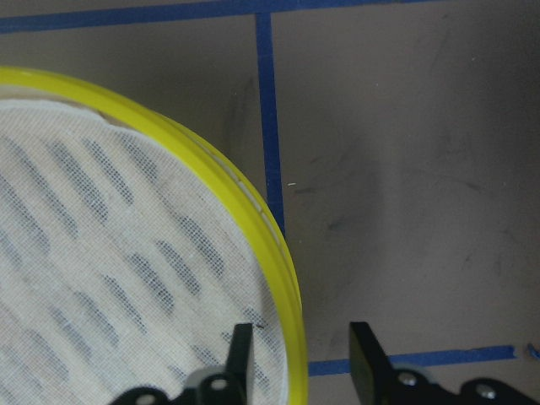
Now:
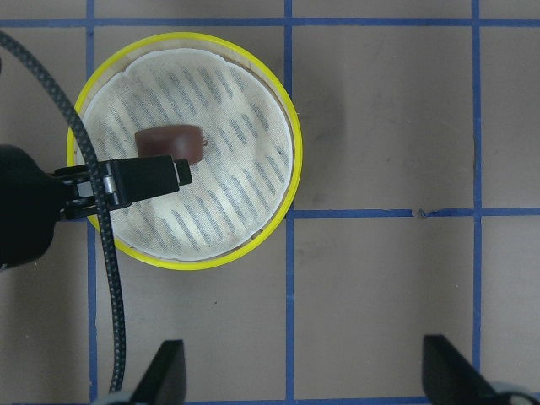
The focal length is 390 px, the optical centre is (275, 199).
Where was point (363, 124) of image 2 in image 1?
[417, 195]
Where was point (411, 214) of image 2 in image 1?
[512, 355]
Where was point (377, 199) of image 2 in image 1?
[450, 332]
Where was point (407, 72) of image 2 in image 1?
[499, 88]
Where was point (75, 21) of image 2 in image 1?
out of view
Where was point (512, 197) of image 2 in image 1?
out of view
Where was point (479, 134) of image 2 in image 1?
out of view
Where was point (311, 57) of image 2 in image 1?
[311, 73]
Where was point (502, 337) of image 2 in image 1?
out of view
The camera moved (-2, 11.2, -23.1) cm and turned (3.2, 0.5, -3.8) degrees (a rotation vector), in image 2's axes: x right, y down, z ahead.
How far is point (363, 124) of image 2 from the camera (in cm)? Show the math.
In image 1: (417, 195)
Lens distortion: small
Without the rotation = (417, 195) rotated by (-3.2, -0.5, 3.8) degrees = (413, 226)
Disparity in y = 226 - 124 = 102 px
Pixels from centre = 226 - 199 = 27 px
Depth = (focal length · move down - pixels from centre · move ahead) / disparity = (390 · 11.2 - 27 · (-23.1)) / 102 = (4368 - (-623.7)) / 102 = 4991.7 / 102 = 48.9 cm
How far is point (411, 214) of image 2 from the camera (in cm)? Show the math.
In image 1: (512, 355)
Lens distortion: small
Without the rotation = (512, 355) rotated by (-3.2, -0.5, 3.8) degrees = (502, 396)
Disparity in y = 396 - 214 = 182 px
Pixels from centre = 396 - 199 = 197 px
Depth = (focal length · move down - pixels from centre · move ahead) / disparity = (390 · 11.2 - 197 · (-23.1)) / 182 = (4368 - (-4550.7)) / 182 = 8918.7 / 182 = 49.0 cm
